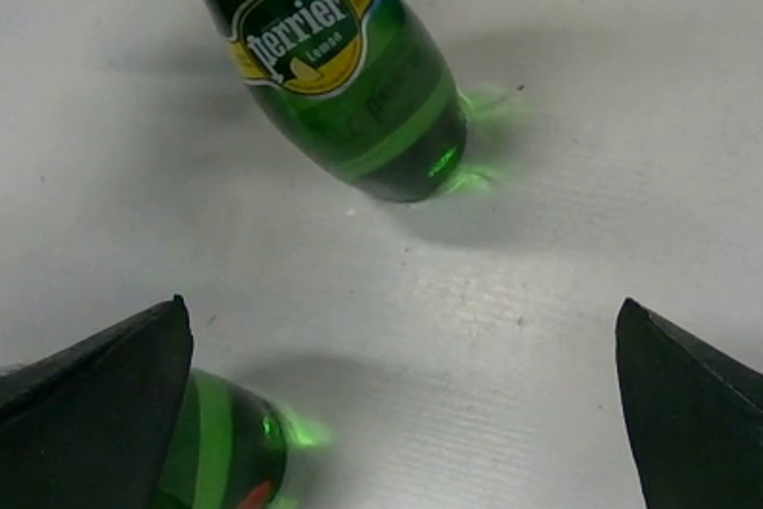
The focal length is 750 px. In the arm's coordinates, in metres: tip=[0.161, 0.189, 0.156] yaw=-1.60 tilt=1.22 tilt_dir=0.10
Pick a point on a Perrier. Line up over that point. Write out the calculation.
Perrier: pixel (324, 50)
Where the gripper would land: (549, 399)
Gap right in the picture ≈ -0.043 m
Gap up in the picture ≈ 0.097 m
Picture right, in the arm's axes = (cos(yaw), sin(yaw)) = (cos(-1.60), sin(-1.60)) = (-0.029, -1.000)
Picture up, in the arm's axes = (-sin(yaw), cos(yaw)) = (1.000, -0.029)
Move = gap right · picture right + gap up · picture up = -0.043 · (-0.029, -1.000) + 0.097 · (1.000, -0.029) = (0.098, 0.040) m
New position = tip + move = (0.161, 0.189) + (0.098, 0.040) = (0.259, 0.229) m
Length of the move = √(0.098² + 0.040²) = 0.106 m
Lined up already (within 0.02 m)? 0.106 ≥ 0.02, so no
